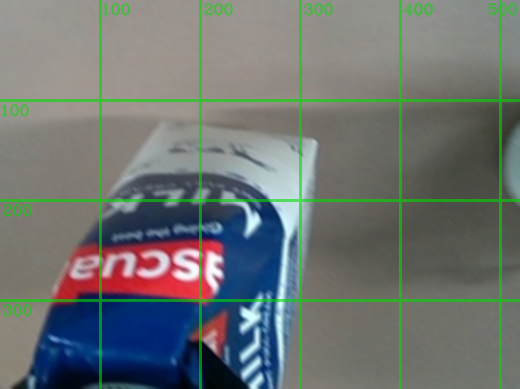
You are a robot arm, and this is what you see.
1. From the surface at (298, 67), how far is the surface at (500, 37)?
~10.9 cm
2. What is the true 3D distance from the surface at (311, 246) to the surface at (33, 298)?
~17.3 cm
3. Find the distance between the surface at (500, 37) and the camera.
~34.3 cm
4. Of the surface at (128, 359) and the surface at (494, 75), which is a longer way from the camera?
the surface at (494, 75)
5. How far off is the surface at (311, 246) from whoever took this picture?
~37.6 cm
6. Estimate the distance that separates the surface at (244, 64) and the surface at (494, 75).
~13.6 cm
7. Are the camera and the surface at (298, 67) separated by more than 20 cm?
yes
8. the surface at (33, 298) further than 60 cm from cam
no
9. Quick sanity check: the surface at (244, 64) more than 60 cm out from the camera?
no
